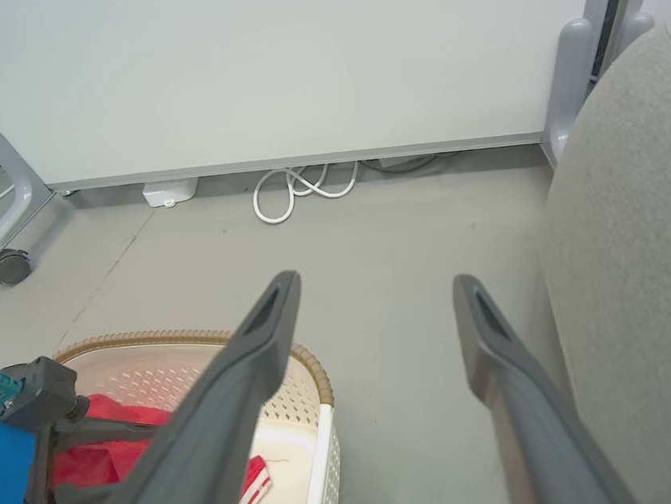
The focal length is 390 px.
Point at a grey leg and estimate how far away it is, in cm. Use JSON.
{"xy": [24, 191], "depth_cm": 70.3}
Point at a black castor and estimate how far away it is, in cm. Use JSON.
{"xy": [9, 265], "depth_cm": 64.8}
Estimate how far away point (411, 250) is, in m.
0.594
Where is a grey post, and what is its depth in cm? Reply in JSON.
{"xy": [569, 78], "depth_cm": 54.6}
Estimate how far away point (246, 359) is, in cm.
7.7
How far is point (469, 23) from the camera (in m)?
0.502
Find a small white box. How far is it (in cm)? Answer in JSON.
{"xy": [169, 194], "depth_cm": 74.7}
